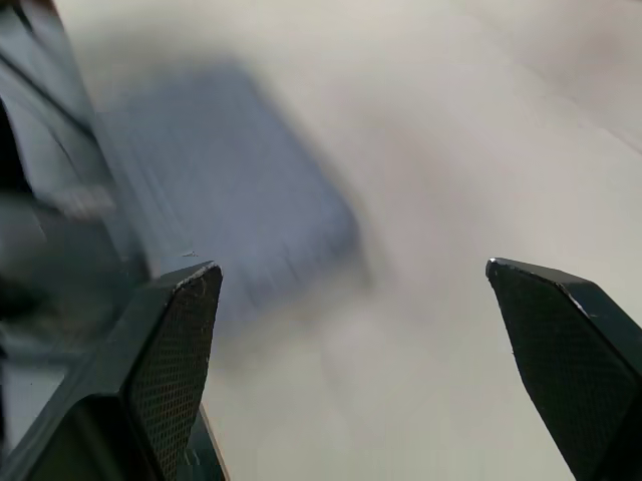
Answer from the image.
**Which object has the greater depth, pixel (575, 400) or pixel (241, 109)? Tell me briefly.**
The more distant is pixel (241, 109).

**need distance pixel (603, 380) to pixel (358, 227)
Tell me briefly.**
Around 207 mm.

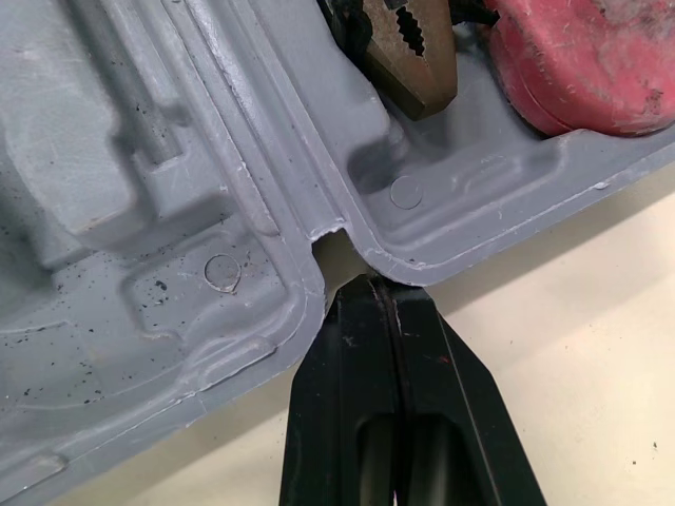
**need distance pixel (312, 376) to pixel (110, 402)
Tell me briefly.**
Around 51 mm.

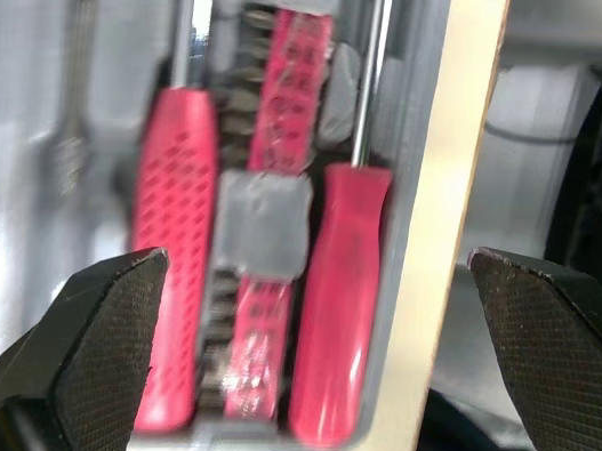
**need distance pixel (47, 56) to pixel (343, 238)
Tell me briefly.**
Around 95 mm.

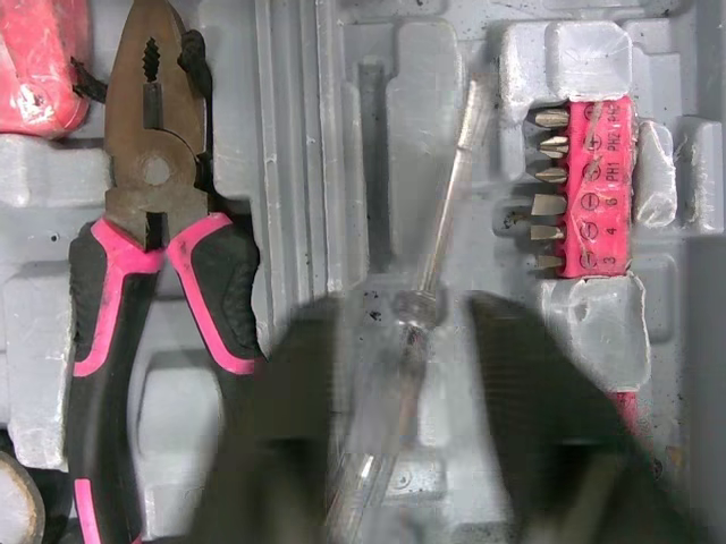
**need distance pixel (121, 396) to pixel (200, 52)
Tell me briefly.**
Around 95 mm.

